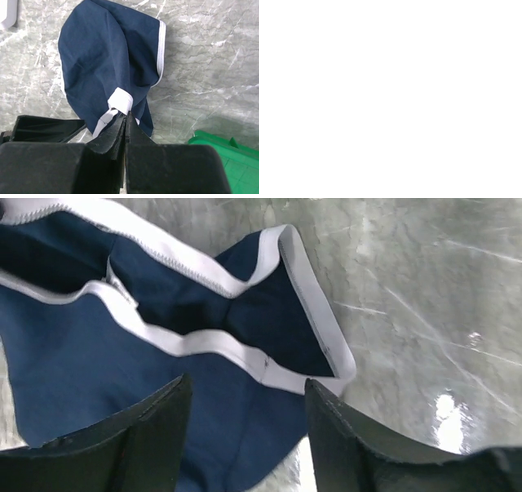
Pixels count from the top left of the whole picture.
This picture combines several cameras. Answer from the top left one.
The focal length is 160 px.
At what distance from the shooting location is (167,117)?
260mm

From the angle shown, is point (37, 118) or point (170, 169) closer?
point (170, 169)

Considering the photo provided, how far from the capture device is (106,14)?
0.713 ft

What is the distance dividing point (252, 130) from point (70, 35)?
0.31 metres

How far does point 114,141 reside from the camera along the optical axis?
0.08 metres

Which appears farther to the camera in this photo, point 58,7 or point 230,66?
point 58,7

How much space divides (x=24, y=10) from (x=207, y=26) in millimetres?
316

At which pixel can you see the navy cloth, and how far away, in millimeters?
(101, 52), 249 millimeters

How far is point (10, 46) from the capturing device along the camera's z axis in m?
0.33

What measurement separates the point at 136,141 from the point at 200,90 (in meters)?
0.19

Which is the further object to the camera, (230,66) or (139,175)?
(230,66)

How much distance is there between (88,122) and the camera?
301mm

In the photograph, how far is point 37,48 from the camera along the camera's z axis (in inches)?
12.07

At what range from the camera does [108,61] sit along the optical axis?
0.25 meters

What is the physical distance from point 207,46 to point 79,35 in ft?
0.62

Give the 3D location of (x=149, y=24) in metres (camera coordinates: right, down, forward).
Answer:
(0.026, -0.097, 0.210)

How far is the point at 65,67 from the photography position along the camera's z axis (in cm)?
27.2

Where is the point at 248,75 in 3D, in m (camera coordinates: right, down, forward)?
(0.161, -0.029, 0.210)
